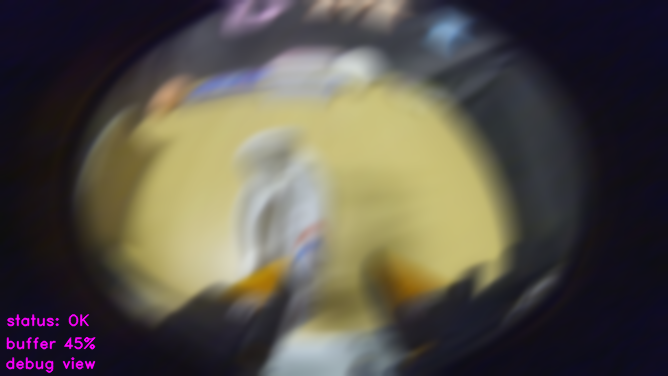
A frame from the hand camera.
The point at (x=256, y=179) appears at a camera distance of 14.9 cm.
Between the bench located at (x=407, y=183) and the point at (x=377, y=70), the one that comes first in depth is the bench located at (x=407, y=183).
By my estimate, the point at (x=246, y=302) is 6.3 cm from the camera.
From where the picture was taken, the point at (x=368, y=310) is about 16.8 cm away.
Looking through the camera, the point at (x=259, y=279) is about 9.8 cm away.
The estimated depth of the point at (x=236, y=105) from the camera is 30.8 cm.
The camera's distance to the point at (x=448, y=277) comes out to 19.6 cm.
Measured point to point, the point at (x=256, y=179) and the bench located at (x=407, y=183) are 22.4 cm apart.
